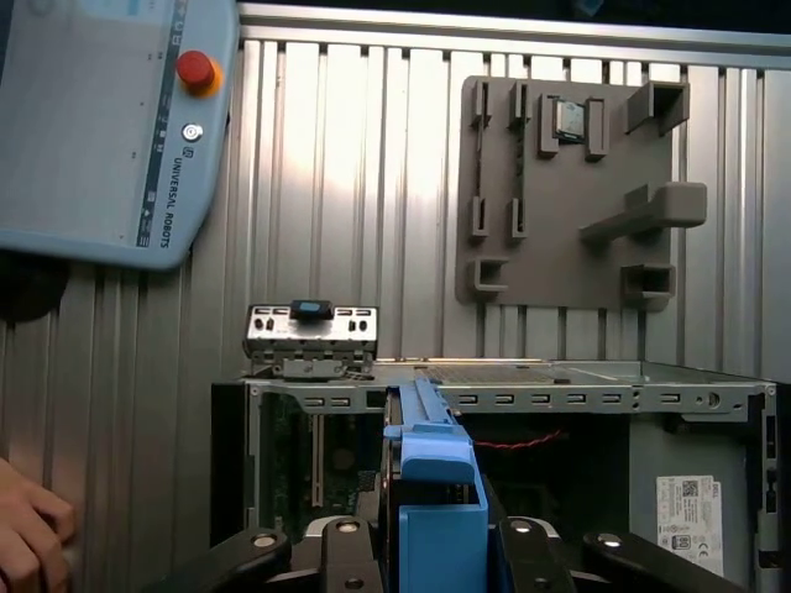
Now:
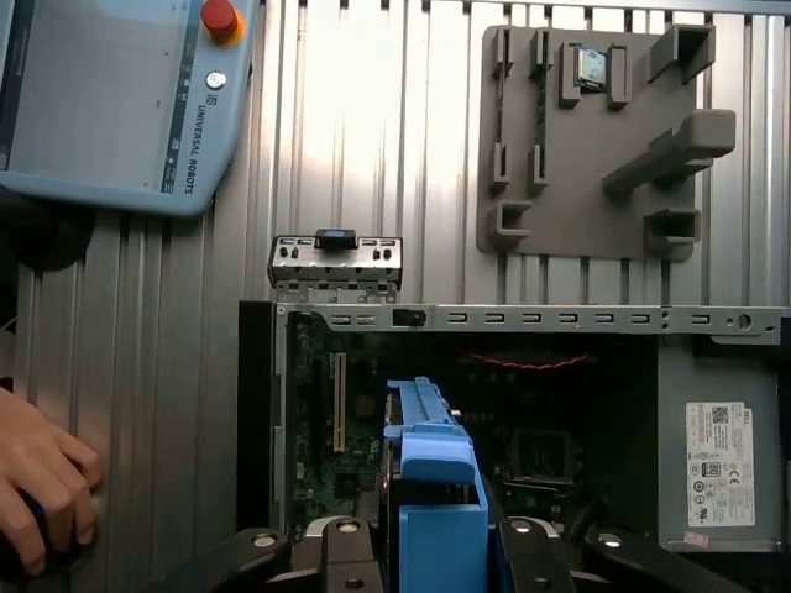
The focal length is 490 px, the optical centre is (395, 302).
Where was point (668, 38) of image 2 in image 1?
[643, 94]
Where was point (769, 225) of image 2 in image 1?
[742, 275]
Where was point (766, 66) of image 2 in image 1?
[739, 118]
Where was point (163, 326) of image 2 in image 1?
[140, 378]
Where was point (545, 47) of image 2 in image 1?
[524, 100]
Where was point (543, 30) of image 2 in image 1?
[521, 82]
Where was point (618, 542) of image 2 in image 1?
on the gripper
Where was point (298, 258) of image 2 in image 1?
[273, 330]
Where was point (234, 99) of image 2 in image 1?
[211, 152]
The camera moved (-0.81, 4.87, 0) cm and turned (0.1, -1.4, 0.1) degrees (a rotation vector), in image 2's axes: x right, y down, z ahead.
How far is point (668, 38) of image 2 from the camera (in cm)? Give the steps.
Same point in image 1: (643, 94)
Lens distortion: small
With the camera's turn undone = (643, 94) rotated by (-0.1, 1.4, -0.1) degrees = (658, 92)
Disparity in y = 92 − 38 = 54 px
Pixels from centre = 92 − 302 = -210 px
Depth = (focal length × move down − pixels from centre × move ahead) ÷ disparity = (490 × 4.87 − (-210) × 0) ÷ 54 = (2386.3 − 0) ÷ 54 = 2386.3 ÷ 54 = 44.2 cm
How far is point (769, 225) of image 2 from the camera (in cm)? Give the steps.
Same point in image 1: (742, 275)
Lens distortion: small
With the camera's turn undone = (742, 275) rotated by (-0.1, 1.4, -0.1) degrees = (760, 275)
Disparity in y = 275 − 225 = 50 px
Pixels from centre = 275 − 302 = -27 px
Depth = (focal length × move down − pixels from centre × move ahead) ÷ disparity = (490 × 4.87 − (-27) × 0) ÷ 50 = (2386.3 − 0) ÷ 50 = 2386.3 ÷ 50 = 47.7 cm
